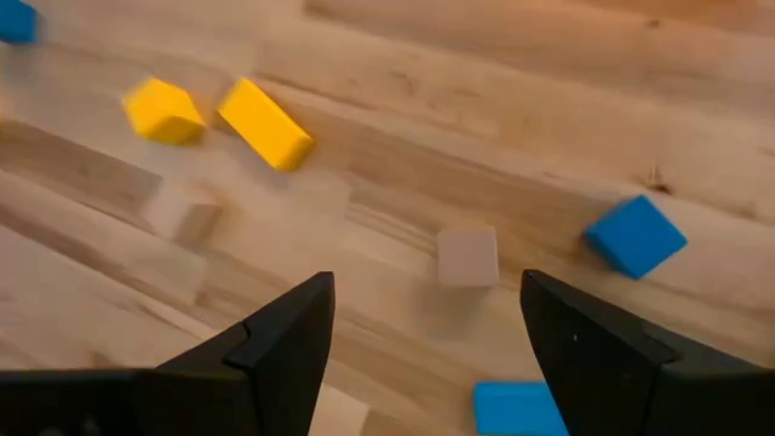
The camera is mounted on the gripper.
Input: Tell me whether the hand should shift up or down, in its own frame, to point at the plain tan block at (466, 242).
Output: down
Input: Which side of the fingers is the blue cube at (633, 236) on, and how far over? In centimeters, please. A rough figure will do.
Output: 10 centimeters right
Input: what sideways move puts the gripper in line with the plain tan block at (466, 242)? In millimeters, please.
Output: 29 millimeters right
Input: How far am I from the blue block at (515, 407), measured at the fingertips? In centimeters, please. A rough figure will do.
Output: 15 centimeters
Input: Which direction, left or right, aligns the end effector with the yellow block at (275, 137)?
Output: left
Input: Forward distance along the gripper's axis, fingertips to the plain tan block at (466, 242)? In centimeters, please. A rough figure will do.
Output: 10 centimeters
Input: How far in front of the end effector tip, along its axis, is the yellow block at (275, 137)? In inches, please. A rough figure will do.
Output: 6 inches
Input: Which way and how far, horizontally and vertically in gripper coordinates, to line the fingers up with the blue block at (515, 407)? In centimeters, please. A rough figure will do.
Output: 5 centimeters right; 12 centimeters down
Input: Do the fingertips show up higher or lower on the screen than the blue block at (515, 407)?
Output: higher
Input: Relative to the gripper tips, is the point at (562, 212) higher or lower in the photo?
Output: higher
